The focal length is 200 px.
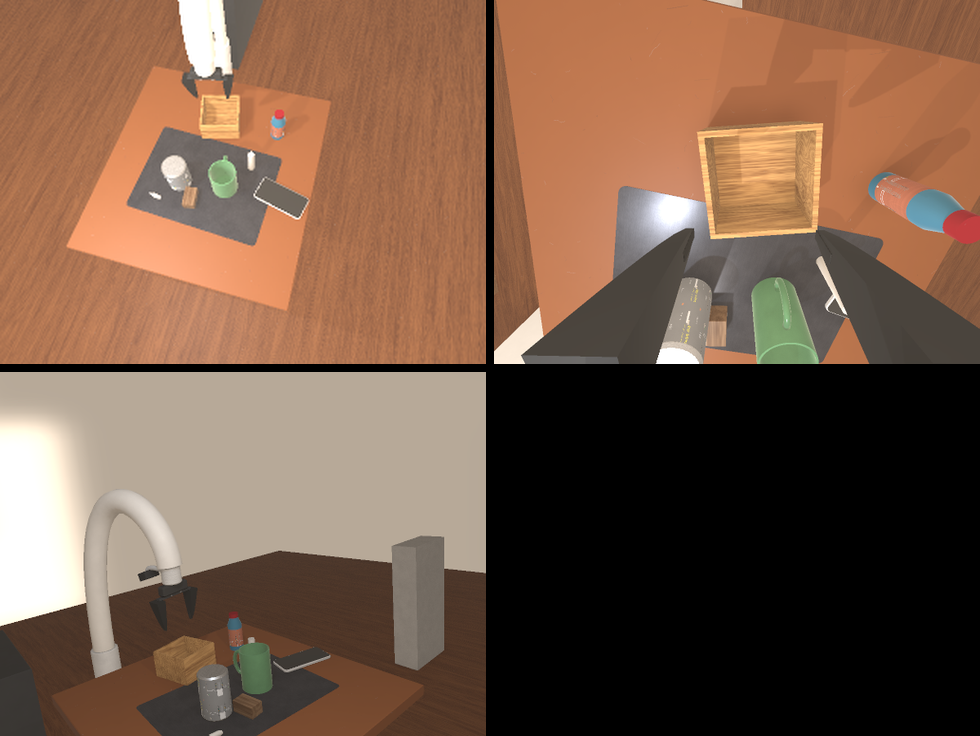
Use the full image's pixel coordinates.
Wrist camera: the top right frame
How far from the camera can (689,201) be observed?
309 millimetres

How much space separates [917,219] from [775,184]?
0.17m

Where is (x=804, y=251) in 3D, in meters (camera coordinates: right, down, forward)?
(0.114, 0.116, 0.338)

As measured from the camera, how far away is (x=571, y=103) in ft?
0.87

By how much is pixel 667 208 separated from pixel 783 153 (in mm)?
193

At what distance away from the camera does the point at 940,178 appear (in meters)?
0.30

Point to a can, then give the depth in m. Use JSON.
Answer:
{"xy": [686, 330], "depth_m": 0.270}

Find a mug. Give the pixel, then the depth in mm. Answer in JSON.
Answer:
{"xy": [781, 331], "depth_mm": 269}

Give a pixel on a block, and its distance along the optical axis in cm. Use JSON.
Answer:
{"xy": [717, 327], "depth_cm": 35.1}

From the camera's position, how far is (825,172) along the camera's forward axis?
29.4 centimetres

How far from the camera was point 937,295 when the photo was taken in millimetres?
1498

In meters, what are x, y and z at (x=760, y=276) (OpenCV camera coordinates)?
(0.042, 0.164, 0.354)

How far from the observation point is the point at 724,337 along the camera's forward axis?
1.178 ft

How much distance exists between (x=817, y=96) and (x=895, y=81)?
102mm

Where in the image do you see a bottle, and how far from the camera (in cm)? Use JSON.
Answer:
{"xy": [927, 207], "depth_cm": 21.3}

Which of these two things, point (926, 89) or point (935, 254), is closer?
point (926, 89)

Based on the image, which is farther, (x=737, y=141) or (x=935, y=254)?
(x=935, y=254)

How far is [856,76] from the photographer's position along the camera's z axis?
0.830 feet

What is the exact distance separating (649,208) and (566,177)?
0.407ft

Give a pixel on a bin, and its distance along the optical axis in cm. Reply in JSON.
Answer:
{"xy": [761, 178], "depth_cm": 29.4}

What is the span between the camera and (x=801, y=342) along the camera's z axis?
25.8 centimetres
